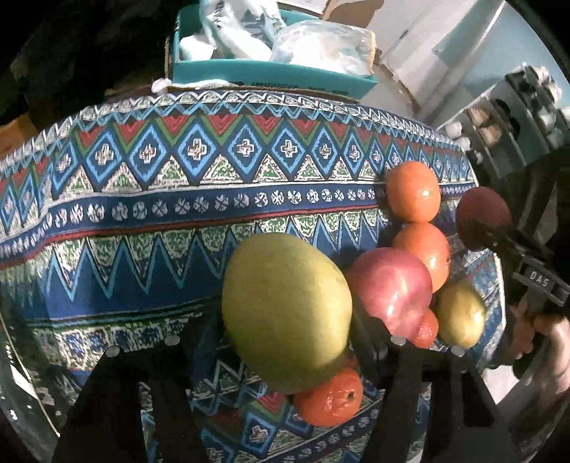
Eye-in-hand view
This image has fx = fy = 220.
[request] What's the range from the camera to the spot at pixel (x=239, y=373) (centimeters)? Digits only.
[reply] 11.9
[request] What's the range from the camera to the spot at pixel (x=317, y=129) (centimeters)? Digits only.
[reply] 17.8
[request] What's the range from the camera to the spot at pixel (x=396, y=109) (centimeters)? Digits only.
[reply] 101.3
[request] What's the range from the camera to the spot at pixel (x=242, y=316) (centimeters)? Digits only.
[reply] 8.6
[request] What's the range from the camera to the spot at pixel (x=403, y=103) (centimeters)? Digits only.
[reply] 109.3
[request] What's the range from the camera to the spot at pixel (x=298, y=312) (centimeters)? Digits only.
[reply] 8.1
